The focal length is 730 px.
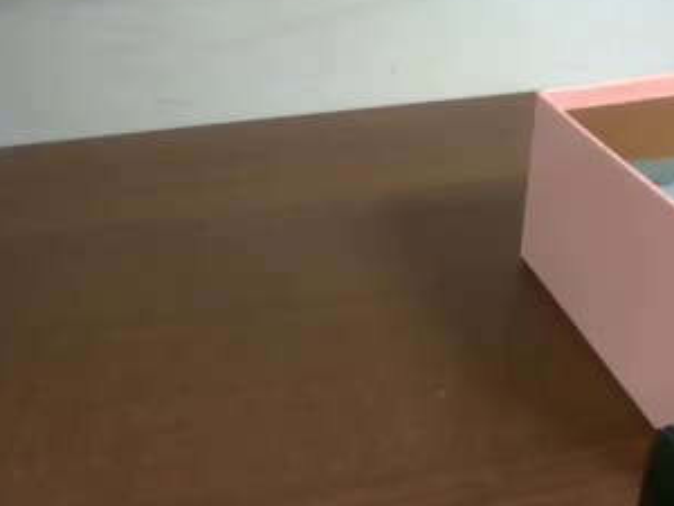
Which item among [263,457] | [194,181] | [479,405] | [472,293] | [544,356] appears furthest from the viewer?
[194,181]

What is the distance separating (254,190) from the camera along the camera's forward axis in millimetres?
522

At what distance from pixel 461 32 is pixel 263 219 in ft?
0.836

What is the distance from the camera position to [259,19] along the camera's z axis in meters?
0.580

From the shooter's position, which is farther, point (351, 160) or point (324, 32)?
point (324, 32)

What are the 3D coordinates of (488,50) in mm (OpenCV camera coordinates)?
(129, -174, 622)

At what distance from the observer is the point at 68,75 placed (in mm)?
583

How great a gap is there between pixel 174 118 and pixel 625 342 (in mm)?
420

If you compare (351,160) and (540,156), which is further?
(351,160)

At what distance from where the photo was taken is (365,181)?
524mm

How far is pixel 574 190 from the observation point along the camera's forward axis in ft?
1.162

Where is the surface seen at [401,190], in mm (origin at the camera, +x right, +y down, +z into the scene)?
(44, -44, 512)

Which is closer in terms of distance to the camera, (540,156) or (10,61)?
(540,156)

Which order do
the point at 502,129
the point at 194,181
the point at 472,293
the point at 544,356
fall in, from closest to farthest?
the point at 544,356
the point at 472,293
the point at 194,181
the point at 502,129

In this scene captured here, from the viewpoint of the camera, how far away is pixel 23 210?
512 millimetres

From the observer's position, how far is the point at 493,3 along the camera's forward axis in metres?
0.600

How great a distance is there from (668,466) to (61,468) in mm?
283

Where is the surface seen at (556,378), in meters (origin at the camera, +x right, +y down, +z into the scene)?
(0.103, 0.059, 0.352)

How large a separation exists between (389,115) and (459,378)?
0.318 metres

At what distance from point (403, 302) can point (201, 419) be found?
0.130 meters

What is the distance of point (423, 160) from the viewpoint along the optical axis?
1.794ft

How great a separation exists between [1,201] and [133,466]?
292mm

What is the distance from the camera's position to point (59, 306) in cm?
41.5
